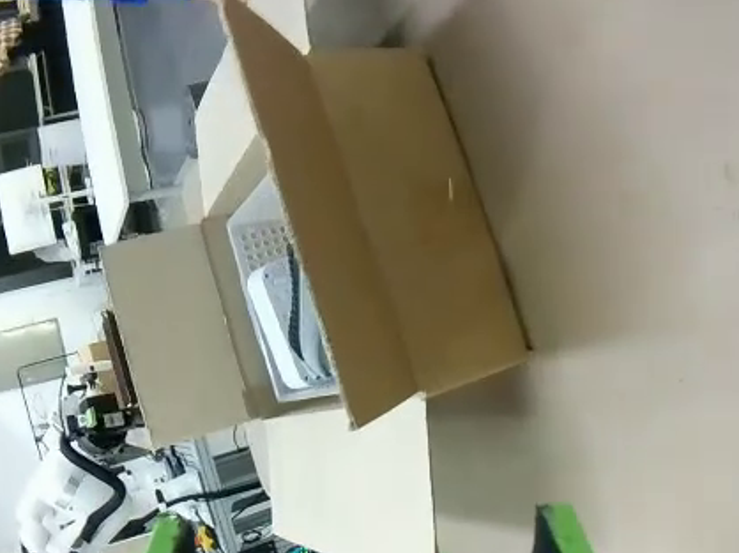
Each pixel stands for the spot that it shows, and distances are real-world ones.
Between the point at (x=106, y=18) and the point at (x=531, y=453), the distance is 1.843 m.
Between the point at (x=87, y=241) and the point at (x=594, y=470), the distance is 5.269 m.
Between the point at (x=720, y=414) and the point at (x=62, y=80), the distance is 5.867 m.
From the lens, the point at (x=594, y=470) is about 0.413 m away.
The picture puts the point at (x=62, y=80) at a depth of 5.072 m.
The picture puts the point at (x=106, y=18) at a depth of 1.755 m.
The picture puts the point at (x=87, y=241) at a depth of 5.018 m.
